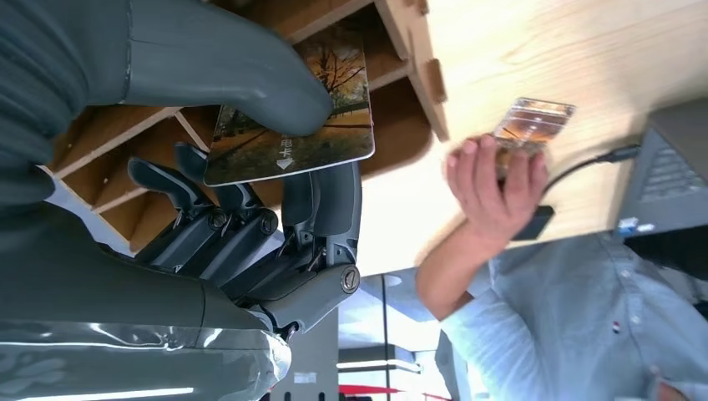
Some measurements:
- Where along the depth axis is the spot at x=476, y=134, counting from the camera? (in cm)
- 32.6 cm
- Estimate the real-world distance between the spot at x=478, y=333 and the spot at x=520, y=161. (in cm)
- 28.4 cm
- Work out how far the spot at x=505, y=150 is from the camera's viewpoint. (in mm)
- 339 mm
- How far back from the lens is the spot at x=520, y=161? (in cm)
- 32.3 cm
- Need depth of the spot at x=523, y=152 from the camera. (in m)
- 0.328 m
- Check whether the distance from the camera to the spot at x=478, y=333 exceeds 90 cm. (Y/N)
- N
